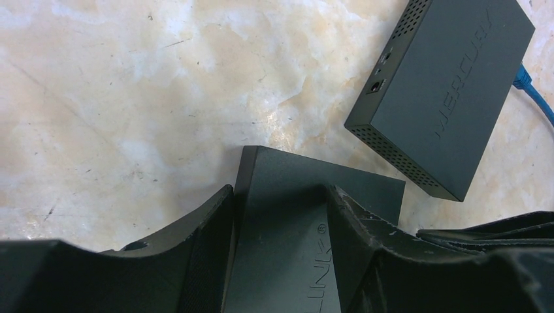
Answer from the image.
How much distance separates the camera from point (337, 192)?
Around 0.131 m.
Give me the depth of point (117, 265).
0.044 m from the camera.
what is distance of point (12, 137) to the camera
I'd estimate 0.118 m.
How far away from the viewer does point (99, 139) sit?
Approximately 0.131 m.
